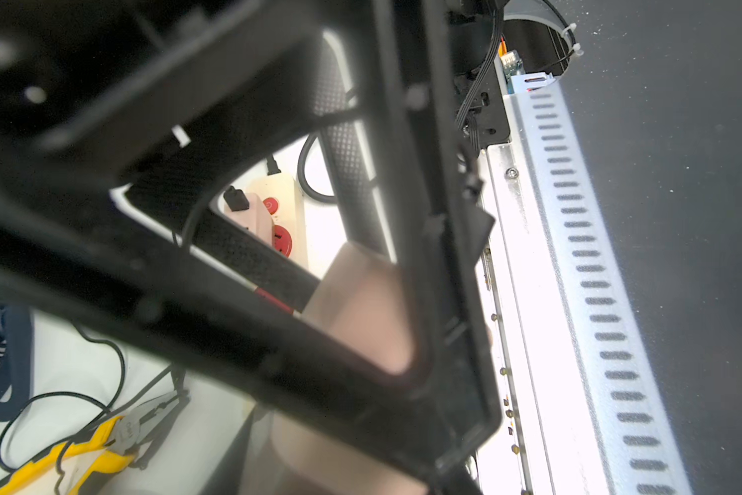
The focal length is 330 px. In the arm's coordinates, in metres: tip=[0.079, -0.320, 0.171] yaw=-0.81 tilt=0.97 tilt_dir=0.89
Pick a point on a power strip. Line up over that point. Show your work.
Power strip: pixel (295, 215)
Going straight down, the gripper lands at: (382, 403)
Error right in the image ≈ -0.070 m
Error up in the image ≈ 0.143 m
Image right, in the arm's axes = (cos(yaw), sin(yaw)) = (cos(-0.81), sin(-0.81)) = (0.689, -0.724)
Image up, in the arm's axes = (-sin(yaw), cos(yaw)) = (0.724, 0.689)
Move = error right × image right + error up × image up = -0.070 × (0.689, -0.724) + 0.143 × (0.724, 0.689) = (0.055, 0.149) m
New position = tip + move = (0.079, -0.320) + (0.055, 0.149) = (0.134, -0.171) m
Length of the move = √(0.055² + 0.149²) = 0.159 m
Lined up before the move (within 0.02 m)? 0.159 ≥ 0.02, so no
